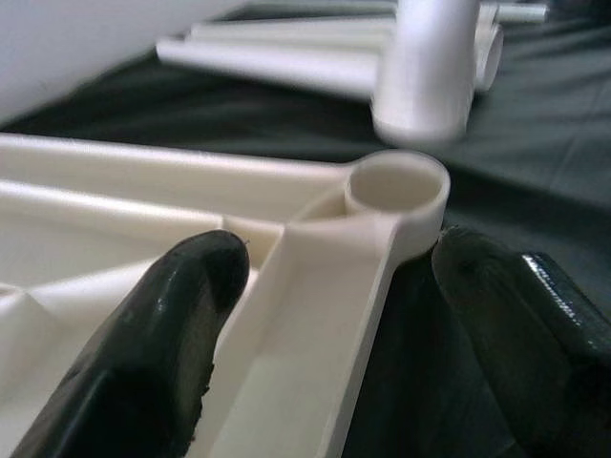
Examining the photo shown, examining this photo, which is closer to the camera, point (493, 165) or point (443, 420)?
point (443, 420)

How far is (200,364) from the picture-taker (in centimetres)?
7.2

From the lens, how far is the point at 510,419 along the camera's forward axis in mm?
71

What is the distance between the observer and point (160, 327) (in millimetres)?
61

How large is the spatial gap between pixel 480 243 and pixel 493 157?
28.3 centimetres

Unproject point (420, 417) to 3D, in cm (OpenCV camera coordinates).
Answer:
(5.0, 8.5, 17.1)

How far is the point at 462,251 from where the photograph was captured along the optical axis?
8.8 cm

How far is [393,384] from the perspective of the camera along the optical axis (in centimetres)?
18.4

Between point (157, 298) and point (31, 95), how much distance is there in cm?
57.7

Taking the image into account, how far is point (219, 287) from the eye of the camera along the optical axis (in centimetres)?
8.3

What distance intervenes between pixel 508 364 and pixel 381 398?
0.122 metres

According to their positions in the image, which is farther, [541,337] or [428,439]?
[428,439]

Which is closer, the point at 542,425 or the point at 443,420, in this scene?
the point at 542,425

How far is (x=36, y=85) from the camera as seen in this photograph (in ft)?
1.650

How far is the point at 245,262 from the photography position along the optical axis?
0.322ft

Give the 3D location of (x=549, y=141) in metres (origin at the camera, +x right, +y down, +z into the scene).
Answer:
(0.211, -0.074, 0.339)

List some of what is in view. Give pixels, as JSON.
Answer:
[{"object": "round corner socket", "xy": [395, 191]}]

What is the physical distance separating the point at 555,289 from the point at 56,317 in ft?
0.845
